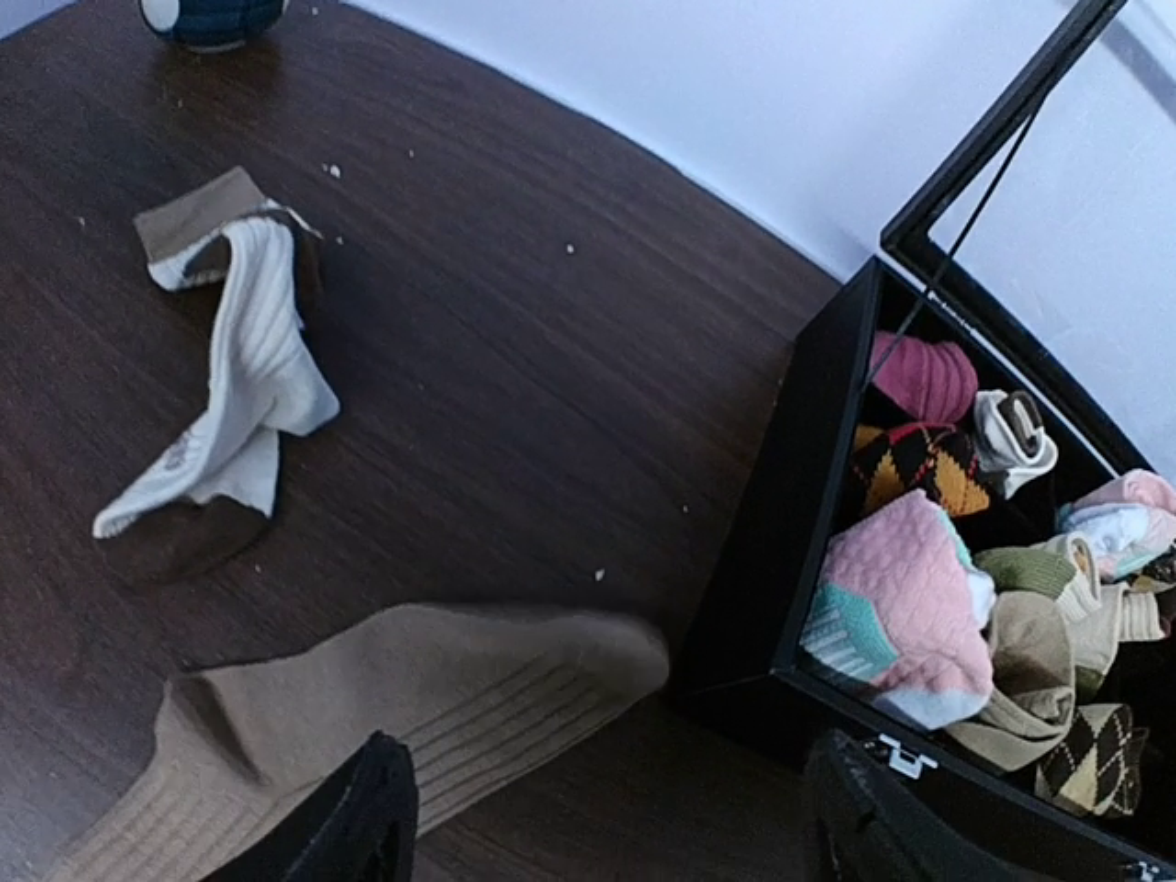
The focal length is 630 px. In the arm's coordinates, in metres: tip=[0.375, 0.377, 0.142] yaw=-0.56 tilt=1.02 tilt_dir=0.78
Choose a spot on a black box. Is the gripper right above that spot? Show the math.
Black box: at (741, 684)
Spot straight below the gripper: (484, 779)
Offset right in the image ≈ 0.070 m
Offset up in the image ≈ 0.028 m
Image right, in the arm's axes = (cos(yaw), sin(yaw)) = (cos(-0.56), sin(-0.56)) = (0.847, -0.531)
Image up, in the arm's axes = (-sin(yaw), cos(yaw)) = (0.531, 0.847)
Move = offset right × image right + offset up × image up = 0.070 × (0.847, -0.531) + 0.028 × (0.531, 0.847) = (0.074, -0.013) m
New position = tip + move = (0.375, 0.377) + (0.074, -0.013) = (0.449, 0.364) m
Length of the move = √(0.074² + (-0.013)²) = 0.075 m
Lined up (within 0.02 m)? 0.075 ≥ 0.02, so no
